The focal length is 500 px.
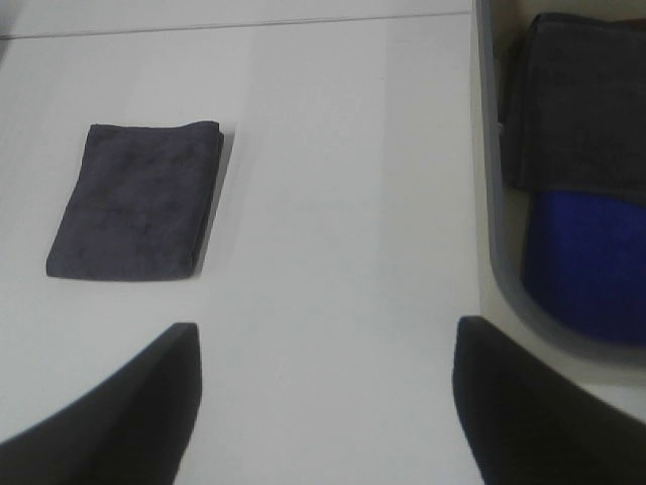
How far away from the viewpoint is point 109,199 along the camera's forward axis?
524mm

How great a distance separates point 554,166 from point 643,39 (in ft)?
0.51

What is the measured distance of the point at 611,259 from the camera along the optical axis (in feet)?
1.32

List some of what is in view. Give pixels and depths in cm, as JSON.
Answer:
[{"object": "dark grey cloth", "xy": [575, 101], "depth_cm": 46.1}, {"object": "blue cloth", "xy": [585, 254], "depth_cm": 40.9}]

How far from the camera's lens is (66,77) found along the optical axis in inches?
24.92

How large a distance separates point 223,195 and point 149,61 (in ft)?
0.73

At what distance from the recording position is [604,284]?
0.40m

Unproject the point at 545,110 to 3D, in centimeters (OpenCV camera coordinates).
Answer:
(20.3, -10.5, 46.5)

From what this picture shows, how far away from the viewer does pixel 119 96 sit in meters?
0.60

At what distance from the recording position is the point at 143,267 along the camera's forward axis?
19.07 inches

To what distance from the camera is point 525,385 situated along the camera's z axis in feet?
0.28

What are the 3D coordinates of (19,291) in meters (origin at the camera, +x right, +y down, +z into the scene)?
(-0.307, 0.067, 0.516)

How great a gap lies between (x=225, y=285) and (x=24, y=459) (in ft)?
1.36

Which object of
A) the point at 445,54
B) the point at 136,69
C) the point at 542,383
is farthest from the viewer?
the point at 136,69

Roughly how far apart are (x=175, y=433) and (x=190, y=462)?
361 millimetres

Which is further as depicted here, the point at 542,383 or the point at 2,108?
the point at 2,108

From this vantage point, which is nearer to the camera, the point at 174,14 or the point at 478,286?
the point at 478,286

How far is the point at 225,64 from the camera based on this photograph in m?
0.60
